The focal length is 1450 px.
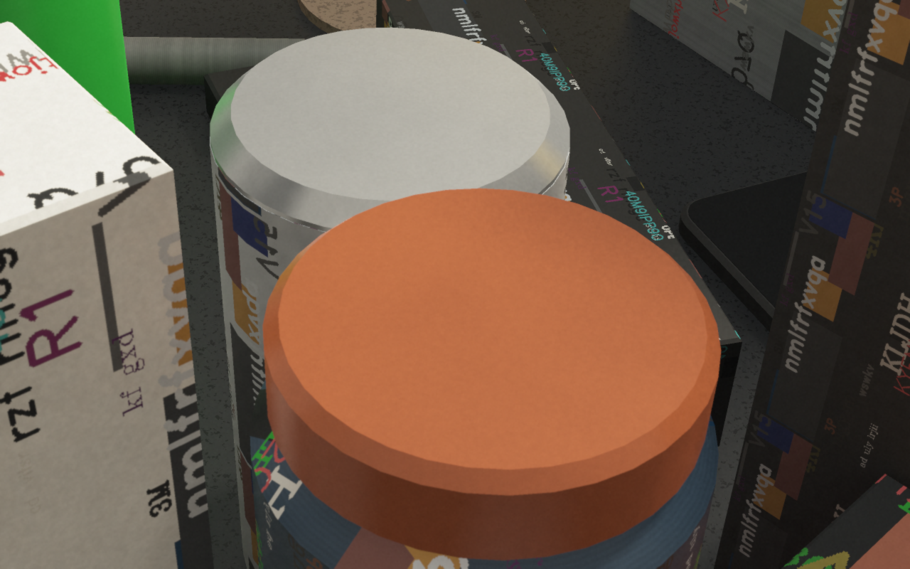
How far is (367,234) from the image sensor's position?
192 mm

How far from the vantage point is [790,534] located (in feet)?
0.962

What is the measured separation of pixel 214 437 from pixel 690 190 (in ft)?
0.583

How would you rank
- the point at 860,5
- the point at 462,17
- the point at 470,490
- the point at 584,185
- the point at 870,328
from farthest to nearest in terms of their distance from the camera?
the point at 462,17 > the point at 584,185 > the point at 870,328 > the point at 860,5 > the point at 470,490

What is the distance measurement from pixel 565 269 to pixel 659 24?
366mm

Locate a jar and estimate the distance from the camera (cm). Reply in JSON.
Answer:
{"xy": [484, 393], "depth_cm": 16.9}

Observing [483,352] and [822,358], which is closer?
[483,352]

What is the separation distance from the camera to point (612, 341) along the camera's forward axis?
0.582 feet

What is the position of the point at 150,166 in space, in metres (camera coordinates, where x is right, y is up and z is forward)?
(-0.031, 0.012, 0.146)

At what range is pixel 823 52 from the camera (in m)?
0.471

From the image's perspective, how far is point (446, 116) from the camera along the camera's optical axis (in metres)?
0.261

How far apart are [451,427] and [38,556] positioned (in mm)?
49

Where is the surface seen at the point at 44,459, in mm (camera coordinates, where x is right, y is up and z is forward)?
(-44, -19, 157)

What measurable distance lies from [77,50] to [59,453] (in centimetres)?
21.6

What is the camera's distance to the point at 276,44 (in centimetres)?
48.7

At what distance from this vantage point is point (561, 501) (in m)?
0.162

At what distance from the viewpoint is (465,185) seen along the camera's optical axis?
0.245m

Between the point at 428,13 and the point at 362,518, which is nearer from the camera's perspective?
the point at 362,518
